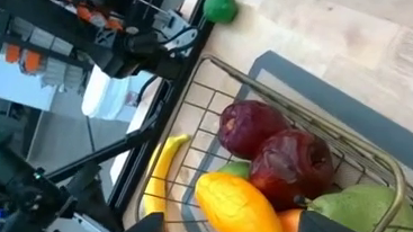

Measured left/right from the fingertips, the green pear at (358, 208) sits 0.11 m to the right.
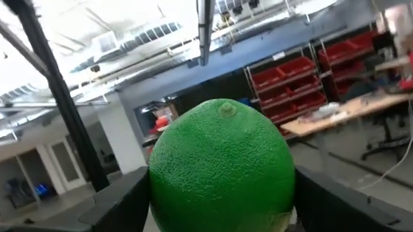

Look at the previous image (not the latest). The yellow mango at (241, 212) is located 0.21 m from the end effector's fingertips.
